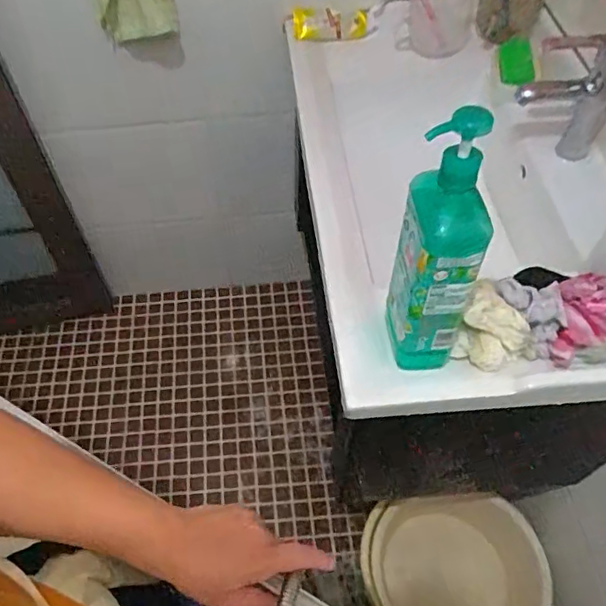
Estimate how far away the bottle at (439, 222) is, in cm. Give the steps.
Edge pixels: (472, 105), (419, 370)
Real span ≈ 26.4 cm
Span in pixels = sqrt((472 - 419)^2 + (370 - 105)^2) = 270 px
Focal length ≈ 540 px
Depth = focal length * real span / span in pixels = 540 * 26.4 / 270 = 52.8 cm
